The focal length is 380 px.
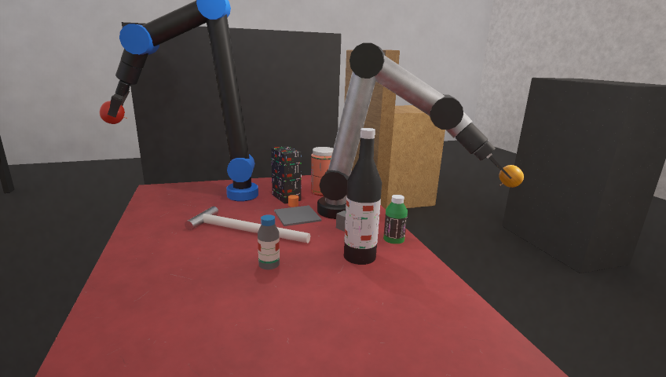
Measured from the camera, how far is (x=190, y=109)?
1.41 m

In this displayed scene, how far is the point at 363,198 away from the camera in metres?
0.80

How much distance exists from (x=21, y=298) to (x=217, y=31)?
158.3 cm

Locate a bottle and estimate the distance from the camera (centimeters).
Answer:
(268,243), 79.9 centimeters

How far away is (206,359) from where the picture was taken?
0.58 m

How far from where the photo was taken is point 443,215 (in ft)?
9.06

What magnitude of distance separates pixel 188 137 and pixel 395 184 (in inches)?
66.00

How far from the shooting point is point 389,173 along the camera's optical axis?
272.6cm

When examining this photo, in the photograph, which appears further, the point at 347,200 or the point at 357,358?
the point at 347,200

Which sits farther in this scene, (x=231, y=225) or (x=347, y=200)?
(x=231, y=225)

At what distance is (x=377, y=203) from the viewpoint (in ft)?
2.67

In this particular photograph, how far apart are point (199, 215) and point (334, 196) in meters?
0.37

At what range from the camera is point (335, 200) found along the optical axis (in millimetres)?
1087

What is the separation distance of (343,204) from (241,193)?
1.074 feet

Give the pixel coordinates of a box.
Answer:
[286, 173]

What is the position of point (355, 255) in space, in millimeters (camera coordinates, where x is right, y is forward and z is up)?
(50, 847, -151)

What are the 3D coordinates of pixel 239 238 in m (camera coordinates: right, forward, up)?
(-0.235, 0.953, -0.126)

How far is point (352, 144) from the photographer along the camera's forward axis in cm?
102.9

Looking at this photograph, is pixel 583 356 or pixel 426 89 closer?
pixel 426 89
